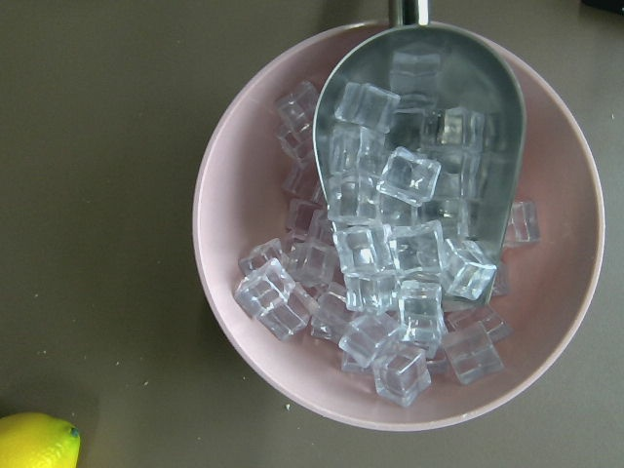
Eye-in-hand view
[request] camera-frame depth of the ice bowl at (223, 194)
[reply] About 243 millimeters.
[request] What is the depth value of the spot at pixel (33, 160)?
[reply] About 320 millimeters.
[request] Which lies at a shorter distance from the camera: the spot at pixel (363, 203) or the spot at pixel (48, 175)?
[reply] The spot at pixel (363, 203).
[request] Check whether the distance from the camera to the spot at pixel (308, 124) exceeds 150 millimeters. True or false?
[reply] True.
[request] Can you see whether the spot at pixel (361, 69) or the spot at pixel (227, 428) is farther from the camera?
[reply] The spot at pixel (227, 428).
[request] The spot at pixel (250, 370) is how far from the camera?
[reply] About 315 millimeters.
